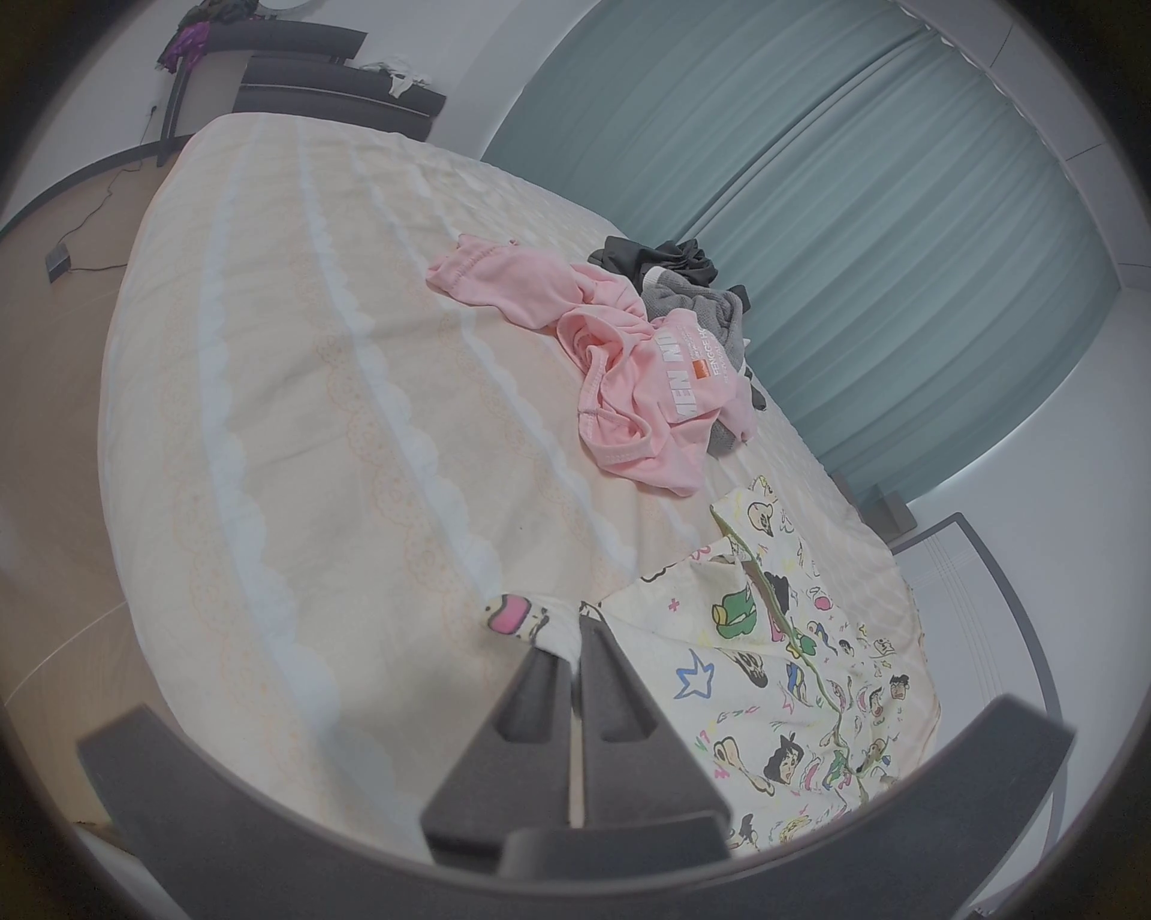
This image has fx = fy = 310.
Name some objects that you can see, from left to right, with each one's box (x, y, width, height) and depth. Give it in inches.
pink sweatshirt: [427, 234, 329, 262]; 10.2 in
gray clothing: [641, 267, 104, 189]; 13.1 in

